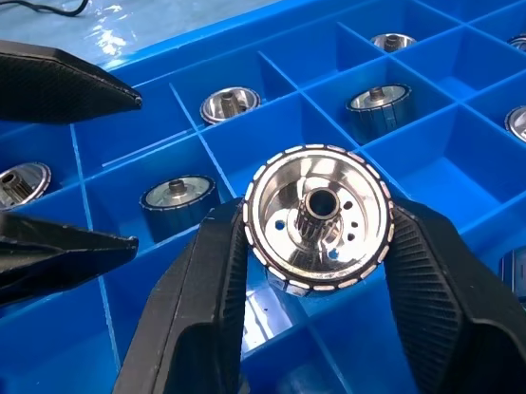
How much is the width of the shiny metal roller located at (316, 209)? 3.4 cm
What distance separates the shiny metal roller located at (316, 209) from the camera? 9.0 cm
